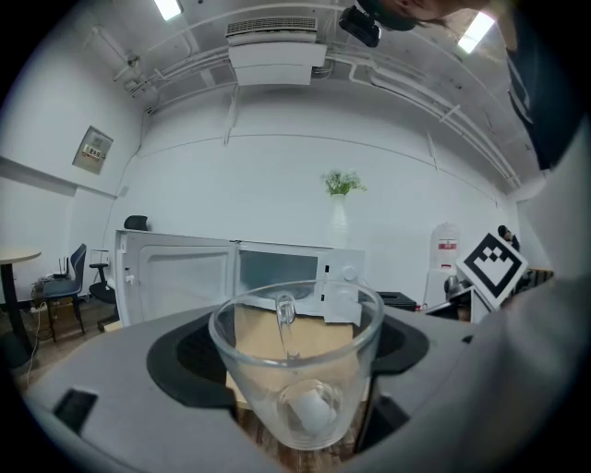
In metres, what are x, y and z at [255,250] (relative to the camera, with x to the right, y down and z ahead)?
(-0.138, 0.049, 0.472)

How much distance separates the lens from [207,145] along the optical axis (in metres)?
1.29

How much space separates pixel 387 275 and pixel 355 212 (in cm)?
70.4

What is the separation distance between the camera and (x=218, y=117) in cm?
132.2

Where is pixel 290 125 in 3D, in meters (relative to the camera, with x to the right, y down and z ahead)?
(-0.050, -1.243, 1.305)

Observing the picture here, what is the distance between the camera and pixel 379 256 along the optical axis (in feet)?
3.94

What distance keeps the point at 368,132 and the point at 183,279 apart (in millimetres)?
2030

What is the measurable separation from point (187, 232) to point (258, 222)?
757mm

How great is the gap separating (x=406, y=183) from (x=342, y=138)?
0.88 metres

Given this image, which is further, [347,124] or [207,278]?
[347,124]

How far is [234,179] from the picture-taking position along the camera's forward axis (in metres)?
1.25

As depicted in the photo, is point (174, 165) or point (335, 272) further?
point (174, 165)

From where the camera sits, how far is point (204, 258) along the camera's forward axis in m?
0.33

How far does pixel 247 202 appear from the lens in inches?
48.21

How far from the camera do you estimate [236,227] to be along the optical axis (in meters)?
1.21

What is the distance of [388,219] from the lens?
1223 millimetres

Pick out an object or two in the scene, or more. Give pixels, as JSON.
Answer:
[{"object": "microwave", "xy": [296, 274]}, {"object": "cup", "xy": [298, 369]}]

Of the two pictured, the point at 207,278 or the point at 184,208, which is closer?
the point at 207,278
